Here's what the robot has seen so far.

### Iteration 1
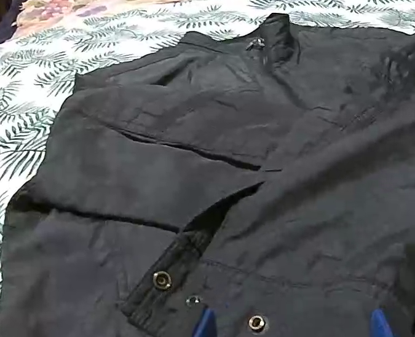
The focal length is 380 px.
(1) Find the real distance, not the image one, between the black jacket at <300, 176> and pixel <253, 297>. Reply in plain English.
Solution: I'd say 3.2 inches.
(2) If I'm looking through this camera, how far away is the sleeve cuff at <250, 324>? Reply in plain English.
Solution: The camera is 6.5 inches from the sleeve cuff at <250, 324>.

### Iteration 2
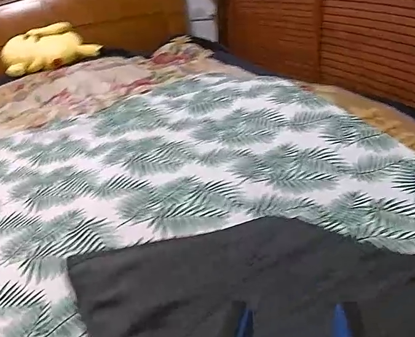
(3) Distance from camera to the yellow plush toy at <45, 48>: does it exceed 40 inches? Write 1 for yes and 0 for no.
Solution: 1
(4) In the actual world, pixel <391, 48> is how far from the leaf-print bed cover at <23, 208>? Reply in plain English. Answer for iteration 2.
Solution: Roughly 37.5 inches.
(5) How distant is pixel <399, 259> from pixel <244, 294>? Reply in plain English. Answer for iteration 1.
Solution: roughly 3.1 inches
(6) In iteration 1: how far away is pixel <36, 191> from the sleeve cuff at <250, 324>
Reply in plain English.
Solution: About 8.0 inches, straight-line.
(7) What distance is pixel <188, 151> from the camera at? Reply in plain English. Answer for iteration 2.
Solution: The camera is 30.3 inches from pixel <188, 151>.
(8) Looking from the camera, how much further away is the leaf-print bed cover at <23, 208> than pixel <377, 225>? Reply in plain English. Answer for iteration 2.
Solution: Approximately 6.1 inches.
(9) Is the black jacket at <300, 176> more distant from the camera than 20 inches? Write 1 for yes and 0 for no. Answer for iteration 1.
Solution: 0
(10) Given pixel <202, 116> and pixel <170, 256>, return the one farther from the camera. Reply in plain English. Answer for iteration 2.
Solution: Pixel <202, 116>, it's more distant.
